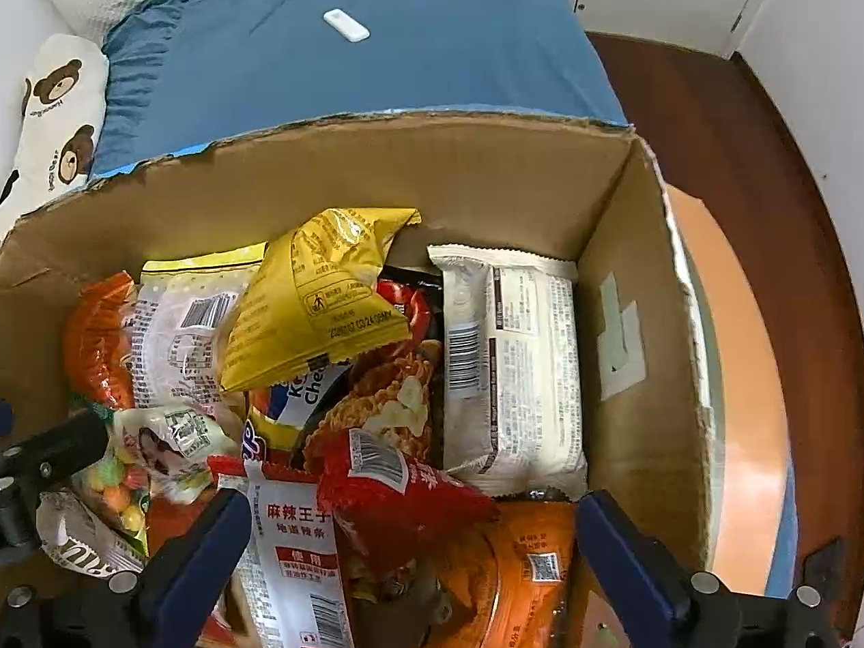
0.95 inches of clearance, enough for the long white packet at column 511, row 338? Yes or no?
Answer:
no
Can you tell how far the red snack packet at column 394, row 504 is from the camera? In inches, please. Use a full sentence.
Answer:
From where the picture was taken, the red snack packet at column 394, row 504 is about 5.2 inches away.
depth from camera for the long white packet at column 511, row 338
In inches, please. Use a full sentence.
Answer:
The image puts the long white packet at column 511, row 338 at a depth of 6.5 inches.
